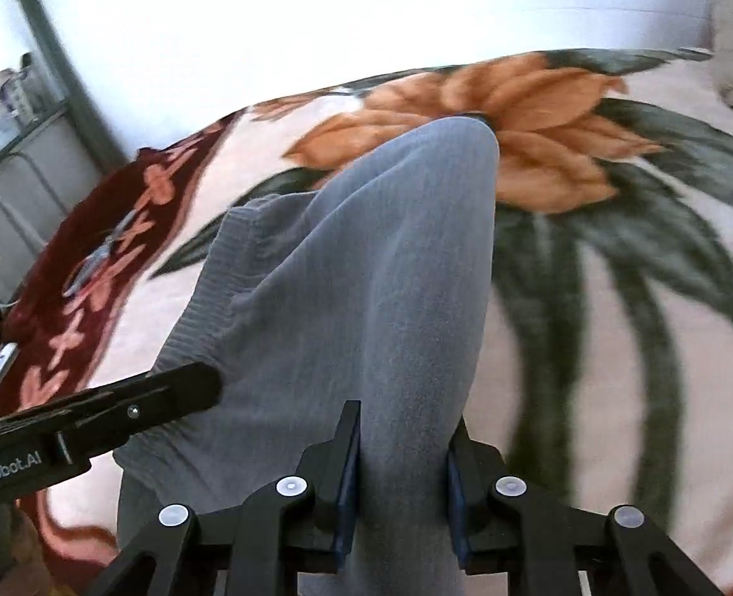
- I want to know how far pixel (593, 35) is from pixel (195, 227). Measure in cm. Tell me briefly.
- Pixel (593, 35) and pixel (195, 227) are 80.8 centimetres apart.
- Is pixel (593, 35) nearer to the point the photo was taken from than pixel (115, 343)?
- No
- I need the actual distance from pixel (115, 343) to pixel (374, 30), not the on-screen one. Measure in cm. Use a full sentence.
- The direct distance between pixel (115, 343) and pixel (374, 30) works out to 69.6 centimetres.
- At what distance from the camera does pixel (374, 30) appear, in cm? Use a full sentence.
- From where the picture was taken, pixel (374, 30) is about 64.0 centimetres away.
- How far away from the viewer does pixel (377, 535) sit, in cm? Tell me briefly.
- The depth at pixel (377, 535) is 8.9 centimetres.
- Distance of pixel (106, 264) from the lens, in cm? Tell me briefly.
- The depth of pixel (106, 264) is 56.4 centimetres.
